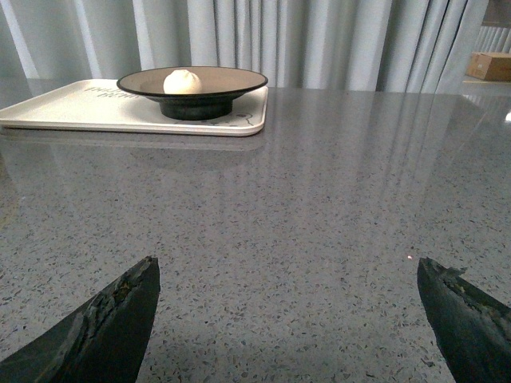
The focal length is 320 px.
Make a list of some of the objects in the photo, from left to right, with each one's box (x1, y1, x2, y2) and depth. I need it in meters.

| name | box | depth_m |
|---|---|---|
| white tray | [0, 79, 267, 136] | 0.541 |
| white curtain | [0, 0, 488, 93] | 0.664 |
| cream round object | [163, 69, 202, 94] | 0.461 |

